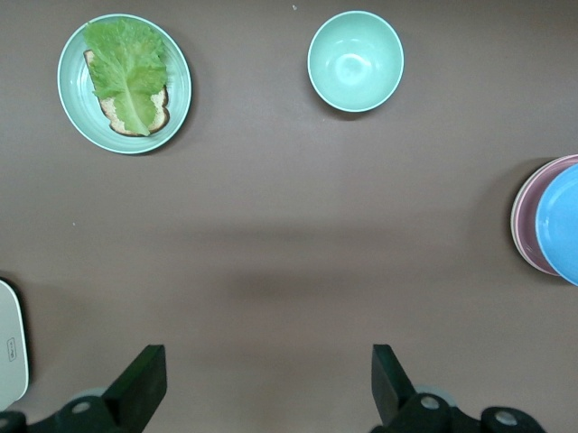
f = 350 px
**Locate a mint bowl and estimate the distance from the camera (cm).**
(354, 60), 52.7 centimeters

**Find a blue plate. Give the pixel, then the depth in cm.**
(562, 221), 52.8 centimeters

